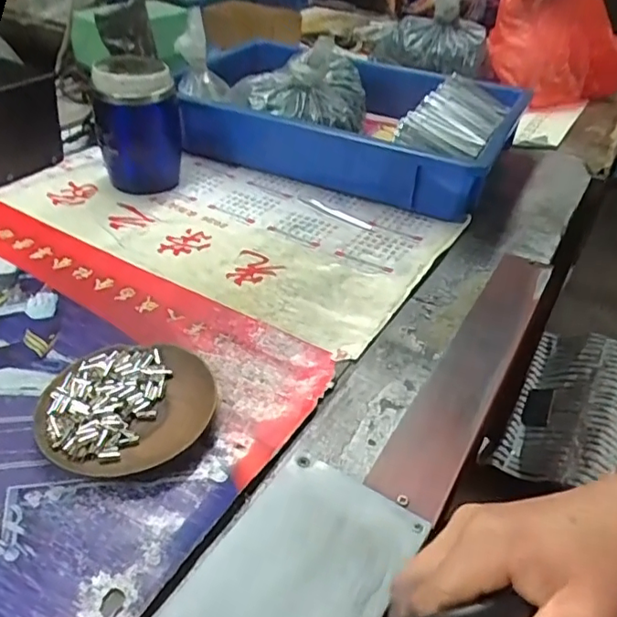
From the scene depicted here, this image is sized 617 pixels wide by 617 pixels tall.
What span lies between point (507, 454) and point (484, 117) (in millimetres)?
650

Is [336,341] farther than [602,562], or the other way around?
[336,341]

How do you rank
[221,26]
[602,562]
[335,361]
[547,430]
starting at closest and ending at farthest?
[602,562], [335,361], [547,430], [221,26]

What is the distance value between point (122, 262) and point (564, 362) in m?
1.04

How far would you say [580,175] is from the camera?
2.469 ft

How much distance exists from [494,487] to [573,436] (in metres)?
0.21

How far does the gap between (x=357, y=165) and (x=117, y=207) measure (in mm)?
261

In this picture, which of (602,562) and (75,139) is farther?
(75,139)

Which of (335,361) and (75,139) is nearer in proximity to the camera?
(335,361)

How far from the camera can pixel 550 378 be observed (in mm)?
1210

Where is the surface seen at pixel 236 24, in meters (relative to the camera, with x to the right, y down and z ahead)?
(-0.147, -0.579, 1.161)

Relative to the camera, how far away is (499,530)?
25.0cm

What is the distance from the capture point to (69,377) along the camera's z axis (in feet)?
1.31

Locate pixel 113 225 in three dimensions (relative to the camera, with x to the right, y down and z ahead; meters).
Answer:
(-0.198, -0.085, 0.581)

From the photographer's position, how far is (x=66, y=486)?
1.144 feet

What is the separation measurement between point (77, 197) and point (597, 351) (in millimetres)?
1112

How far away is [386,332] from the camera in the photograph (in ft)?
1.55

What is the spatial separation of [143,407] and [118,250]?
210 mm

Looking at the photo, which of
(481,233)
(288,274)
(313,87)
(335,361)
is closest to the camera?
(335,361)

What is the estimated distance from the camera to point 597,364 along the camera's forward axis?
121.7 cm

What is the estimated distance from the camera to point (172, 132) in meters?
0.61

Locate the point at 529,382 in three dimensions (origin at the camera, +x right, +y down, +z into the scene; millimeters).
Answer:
(467, 156, 1203)

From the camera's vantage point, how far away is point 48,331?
456 millimetres
